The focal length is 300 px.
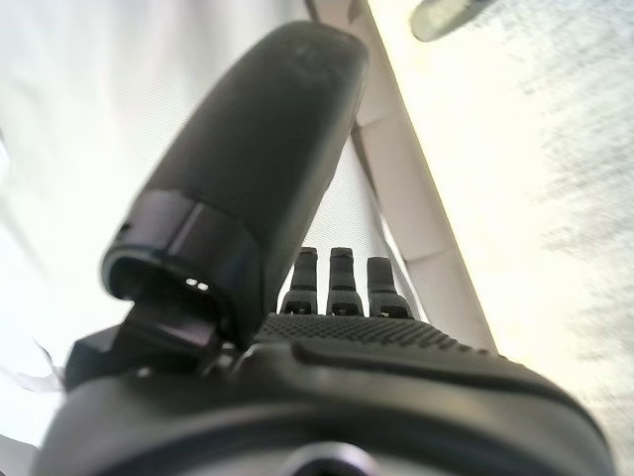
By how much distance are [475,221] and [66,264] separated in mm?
805

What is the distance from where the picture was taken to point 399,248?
541 millimetres

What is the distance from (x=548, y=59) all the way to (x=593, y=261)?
0.39 m

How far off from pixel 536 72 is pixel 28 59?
73.6 centimetres

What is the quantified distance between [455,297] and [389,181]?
0.27 meters

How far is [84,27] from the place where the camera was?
33.0cm

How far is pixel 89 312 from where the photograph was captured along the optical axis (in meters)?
0.59

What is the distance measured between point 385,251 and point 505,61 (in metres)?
0.38

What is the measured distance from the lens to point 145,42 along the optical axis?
0.33 m

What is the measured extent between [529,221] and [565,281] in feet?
0.50

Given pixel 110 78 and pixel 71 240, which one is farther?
pixel 71 240

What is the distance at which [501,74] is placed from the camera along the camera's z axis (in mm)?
512

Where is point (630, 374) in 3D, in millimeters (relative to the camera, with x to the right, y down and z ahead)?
(745, 305, 642)

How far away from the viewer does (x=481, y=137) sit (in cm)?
56.6

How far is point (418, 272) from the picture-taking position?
565 millimetres

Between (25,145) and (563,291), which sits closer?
(25,145)

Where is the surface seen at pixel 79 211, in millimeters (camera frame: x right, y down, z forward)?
(-323, -37, 456)

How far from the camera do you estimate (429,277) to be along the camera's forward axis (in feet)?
1.86

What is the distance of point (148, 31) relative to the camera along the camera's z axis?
32.7 cm

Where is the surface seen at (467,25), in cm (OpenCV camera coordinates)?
(29.1, -35.2, 50.1)

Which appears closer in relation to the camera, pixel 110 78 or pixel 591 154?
pixel 110 78
